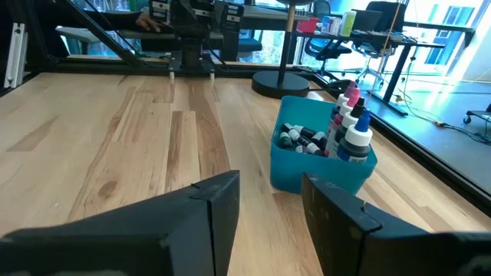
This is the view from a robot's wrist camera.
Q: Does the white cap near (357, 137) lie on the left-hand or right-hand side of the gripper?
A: To grasp the white cap near (357, 137), the jaws have to slide right.
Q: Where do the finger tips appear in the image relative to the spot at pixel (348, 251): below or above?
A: In the image, the finger tips are above the spot at pixel (348, 251).
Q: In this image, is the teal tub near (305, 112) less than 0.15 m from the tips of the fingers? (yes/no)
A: No.
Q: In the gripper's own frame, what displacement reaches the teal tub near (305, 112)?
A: The fingertips will meet the teal tub near (305, 112) after a gripper-frame move of 0.09 m to the right, 0.06 m down and 0.34 m forward.
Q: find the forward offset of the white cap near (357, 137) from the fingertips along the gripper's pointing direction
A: The remaining forward travel before the fingers are even with the white cap near (357, 137) is 0.17 m.
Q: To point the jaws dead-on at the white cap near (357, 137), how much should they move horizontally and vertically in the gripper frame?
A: To center the white cap near (357, 137) on the tool axis, the gripper moves 0.11 m to the right and 0.04 m down.
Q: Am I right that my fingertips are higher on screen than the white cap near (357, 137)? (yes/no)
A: No.
